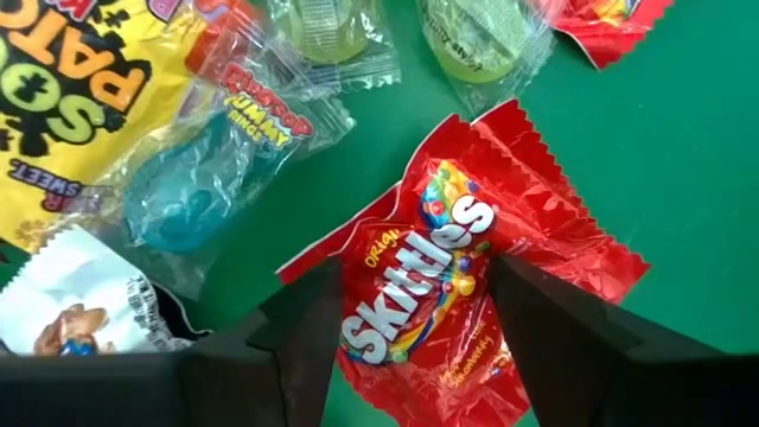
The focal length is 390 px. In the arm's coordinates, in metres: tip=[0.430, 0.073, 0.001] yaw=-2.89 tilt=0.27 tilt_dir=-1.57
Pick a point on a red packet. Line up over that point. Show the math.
Red packet: pixel (425, 362)
Where the gripper would land: (414, 278)
Offset right in the image ≈ 0.003 m
Offset up in the image ≈ -0.022 m
Image right, in the arm's axes = (cos(yaw), sin(yaw)) = (cos(-2.89), sin(-2.89)) = (-0.969, -0.249)
Image up, in the arm's axes = (-sin(yaw), cos(yaw)) = (0.249, -0.969)
Move = offset right × image right + offset up × image up = 0.003 × (-0.969, -0.249) + (-0.022) × (0.249, -0.969) = (-0.008, 0.021) m
New position = tip + move = (0.430, 0.073) + (-0.008, 0.021) = (0.422, 0.094) m
Distance to move = √((-0.008)² + 0.021²) = 0.022 m
Already lined up (within 0.02 m)? 0.022 ≥ 0.02, so no
